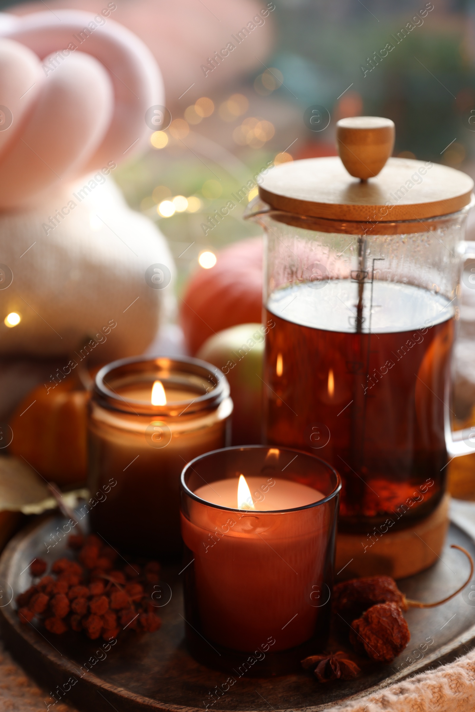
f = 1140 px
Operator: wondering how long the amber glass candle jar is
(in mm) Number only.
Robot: 96
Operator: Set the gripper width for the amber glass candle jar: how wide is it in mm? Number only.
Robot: 67
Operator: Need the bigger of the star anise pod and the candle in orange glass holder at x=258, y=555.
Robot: candle in orange glass holder
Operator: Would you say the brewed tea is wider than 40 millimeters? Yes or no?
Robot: yes
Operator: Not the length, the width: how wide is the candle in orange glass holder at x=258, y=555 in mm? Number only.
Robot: 63
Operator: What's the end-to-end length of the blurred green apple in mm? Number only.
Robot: 68
